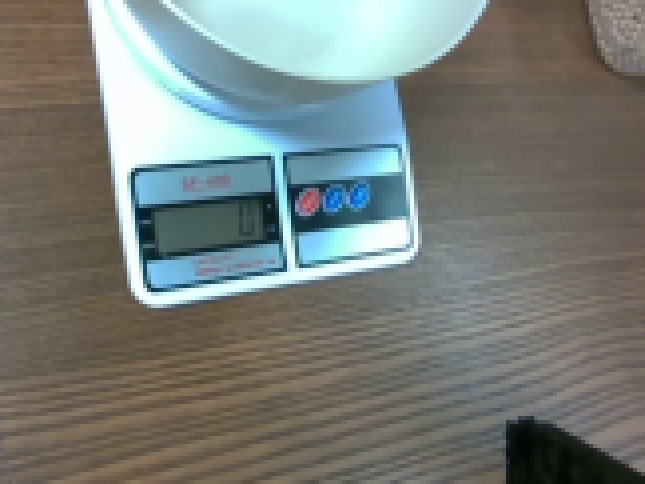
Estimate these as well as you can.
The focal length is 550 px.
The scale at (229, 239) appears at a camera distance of 0.253 metres.
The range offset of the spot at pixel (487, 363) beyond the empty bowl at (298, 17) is 0.061 metres.
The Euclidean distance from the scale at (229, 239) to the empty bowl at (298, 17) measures 0.110 metres.
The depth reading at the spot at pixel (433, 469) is 0.299 metres.
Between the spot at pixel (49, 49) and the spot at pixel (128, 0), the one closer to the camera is the spot at pixel (128, 0).
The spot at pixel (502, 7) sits 0.371 metres from the camera.
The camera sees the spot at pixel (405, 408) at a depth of 0.298 metres.
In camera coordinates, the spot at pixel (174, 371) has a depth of 0.251 metres.
